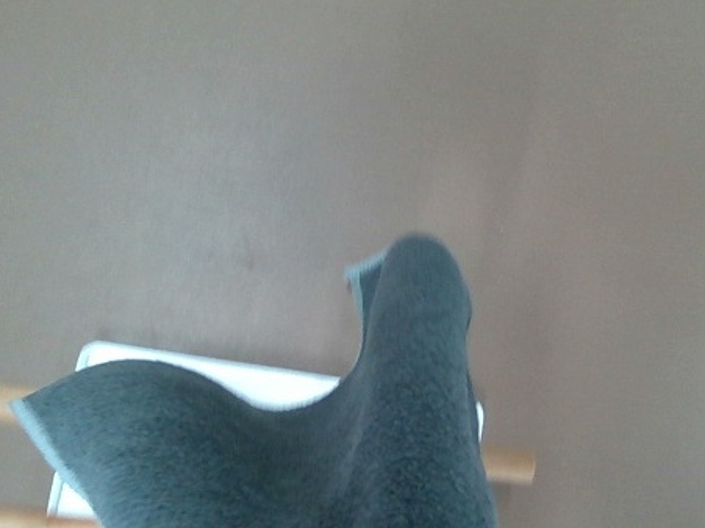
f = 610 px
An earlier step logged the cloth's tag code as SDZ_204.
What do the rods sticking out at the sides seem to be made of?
Light-colored wood
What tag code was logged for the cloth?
The tag code logged for the cloth was SDZ_204.
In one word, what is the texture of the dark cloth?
Fuzzy
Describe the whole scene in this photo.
A dark grey-green piece of cloth with a raised fold fills much of the lower part of the view. Behind it are a flat white object with rounded corners and some light wooden rods. The background is a plain brownish surface.
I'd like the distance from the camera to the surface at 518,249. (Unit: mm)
386
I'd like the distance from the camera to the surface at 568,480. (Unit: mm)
367
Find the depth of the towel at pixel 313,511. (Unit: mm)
127
